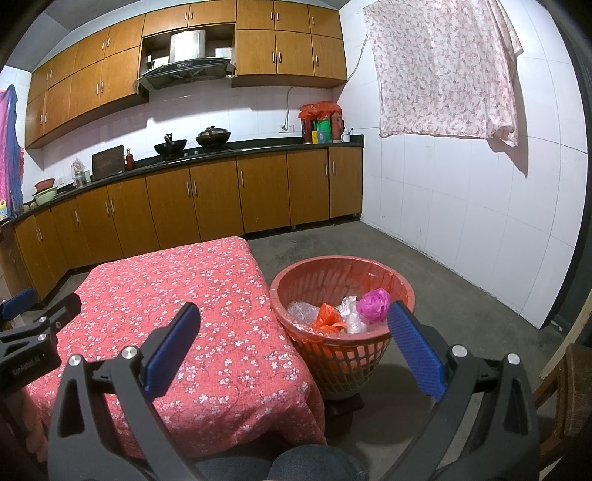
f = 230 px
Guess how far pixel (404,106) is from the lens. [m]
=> 1.301 metres.
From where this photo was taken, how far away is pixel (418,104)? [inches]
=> 46.3 inches.
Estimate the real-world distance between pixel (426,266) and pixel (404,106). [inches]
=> 45.6 inches.
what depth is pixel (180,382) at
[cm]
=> 22.8 centimetres.
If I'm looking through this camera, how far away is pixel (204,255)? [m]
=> 0.584 metres.
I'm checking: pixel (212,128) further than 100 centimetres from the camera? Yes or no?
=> Yes.
